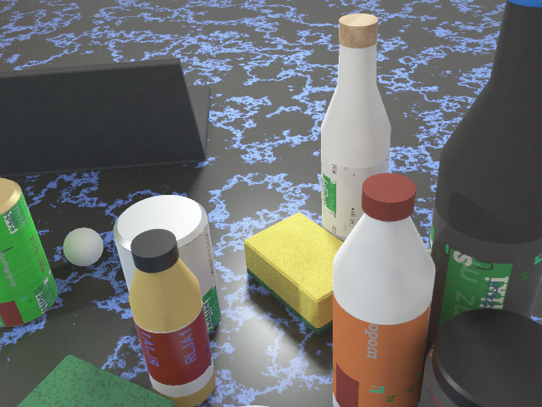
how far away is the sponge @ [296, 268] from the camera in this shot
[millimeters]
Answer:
510 mm.
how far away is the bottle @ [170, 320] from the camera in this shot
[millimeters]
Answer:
394 mm.
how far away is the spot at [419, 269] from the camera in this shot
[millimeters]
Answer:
344 mm.
